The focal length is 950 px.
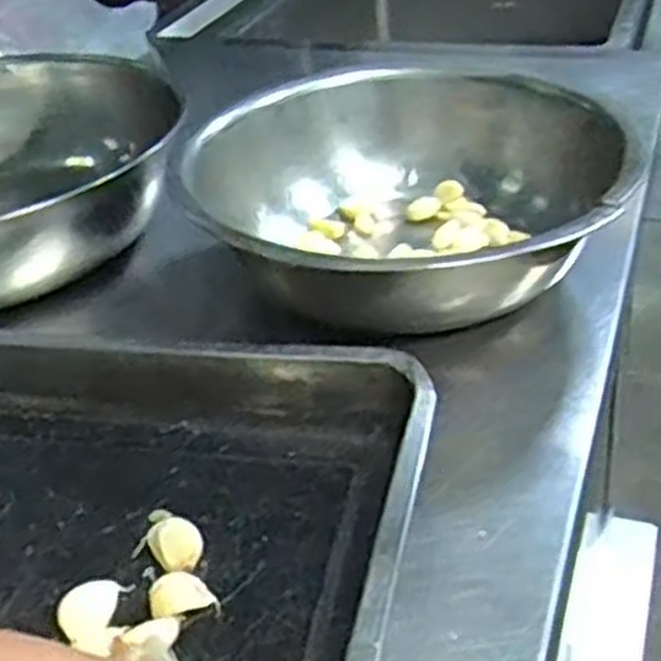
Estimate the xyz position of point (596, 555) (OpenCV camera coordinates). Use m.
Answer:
(0.337, 0.284, 1.215)

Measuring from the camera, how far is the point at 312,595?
45.0cm

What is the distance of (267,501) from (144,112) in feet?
1.27

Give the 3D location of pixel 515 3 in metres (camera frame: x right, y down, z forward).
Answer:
(0.275, -0.486, 1.383)

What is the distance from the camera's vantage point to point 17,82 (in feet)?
2.42

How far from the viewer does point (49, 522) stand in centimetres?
50.1

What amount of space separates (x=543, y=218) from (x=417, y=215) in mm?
95

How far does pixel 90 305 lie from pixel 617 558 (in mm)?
784

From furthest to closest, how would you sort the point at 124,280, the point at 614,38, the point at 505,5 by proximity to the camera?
1. the point at 505,5
2. the point at 614,38
3. the point at 124,280

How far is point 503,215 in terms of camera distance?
69.4 centimetres

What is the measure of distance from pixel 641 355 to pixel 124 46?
1077mm

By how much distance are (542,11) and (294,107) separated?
807 millimetres

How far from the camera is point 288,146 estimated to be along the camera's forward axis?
26.74 inches

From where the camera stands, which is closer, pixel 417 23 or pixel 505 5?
pixel 505 5

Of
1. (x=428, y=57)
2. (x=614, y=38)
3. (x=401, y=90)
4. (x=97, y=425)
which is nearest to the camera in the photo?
(x=97, y=425)

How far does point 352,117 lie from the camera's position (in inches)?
28.28

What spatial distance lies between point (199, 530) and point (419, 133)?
341 millimetres

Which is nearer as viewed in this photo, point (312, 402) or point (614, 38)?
point (312, 402)

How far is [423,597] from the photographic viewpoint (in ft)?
1.47

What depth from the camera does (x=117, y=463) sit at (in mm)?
531

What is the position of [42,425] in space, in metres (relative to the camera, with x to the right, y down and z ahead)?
(-0.168, 0.055, 0.559)

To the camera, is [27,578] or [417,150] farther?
[417,150]

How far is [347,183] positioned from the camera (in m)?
0.70
